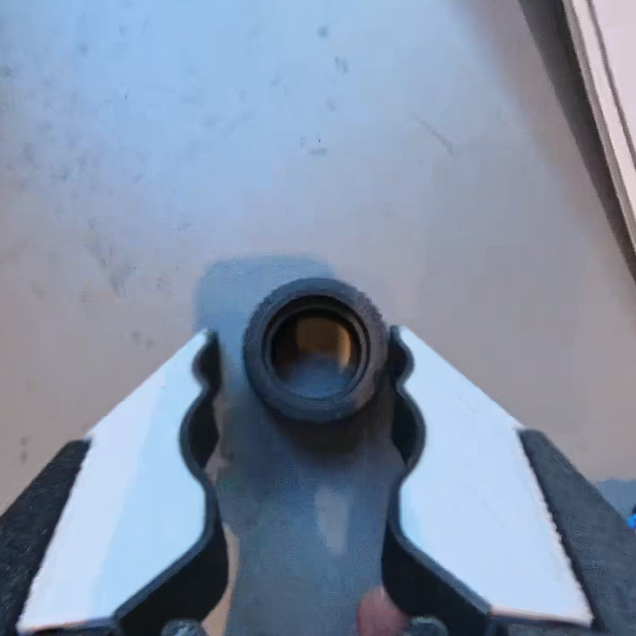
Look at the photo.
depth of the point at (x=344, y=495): 14.3 centimetres
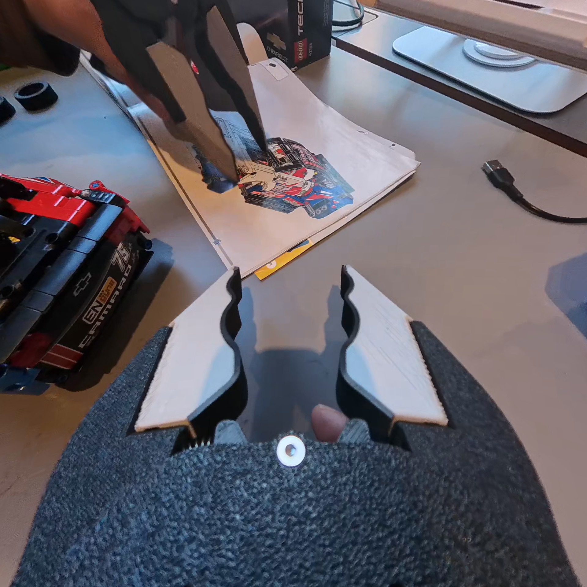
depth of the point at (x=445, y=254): 19.2 centimetres
